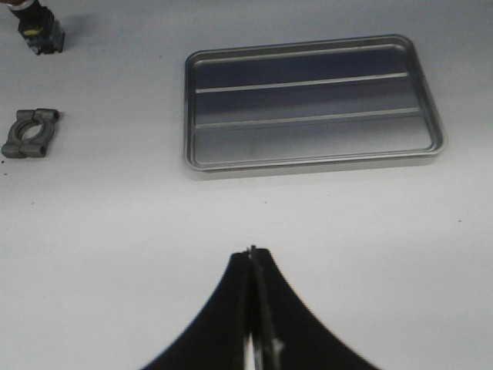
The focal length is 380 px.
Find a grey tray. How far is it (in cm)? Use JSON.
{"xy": [340, 100], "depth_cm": 37.3}
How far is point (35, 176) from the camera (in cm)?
35.8
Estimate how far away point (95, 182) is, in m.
0.35
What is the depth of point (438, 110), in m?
0.36
